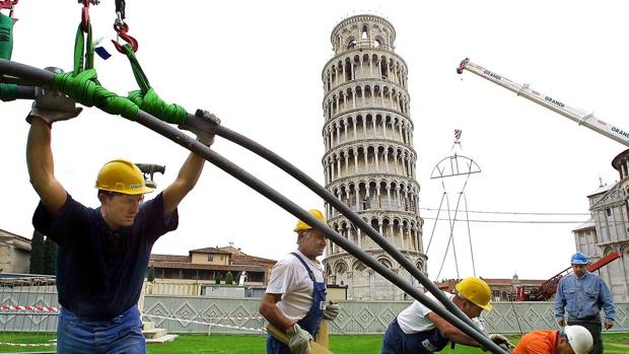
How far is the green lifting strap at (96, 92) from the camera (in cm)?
181.3
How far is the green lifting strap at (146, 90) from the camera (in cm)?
201.2
